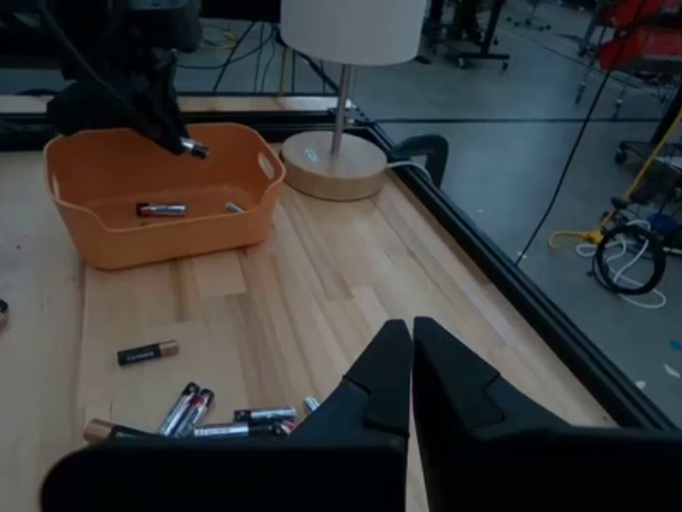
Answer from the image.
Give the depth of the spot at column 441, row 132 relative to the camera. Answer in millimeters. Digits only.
3034
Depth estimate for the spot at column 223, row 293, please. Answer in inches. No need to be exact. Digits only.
17
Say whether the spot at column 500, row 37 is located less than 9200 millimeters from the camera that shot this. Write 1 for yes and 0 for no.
1
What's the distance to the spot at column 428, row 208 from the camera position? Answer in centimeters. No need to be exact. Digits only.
59
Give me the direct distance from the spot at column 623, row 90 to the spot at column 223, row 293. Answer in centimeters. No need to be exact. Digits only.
443
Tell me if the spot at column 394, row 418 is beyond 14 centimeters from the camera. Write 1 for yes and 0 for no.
0
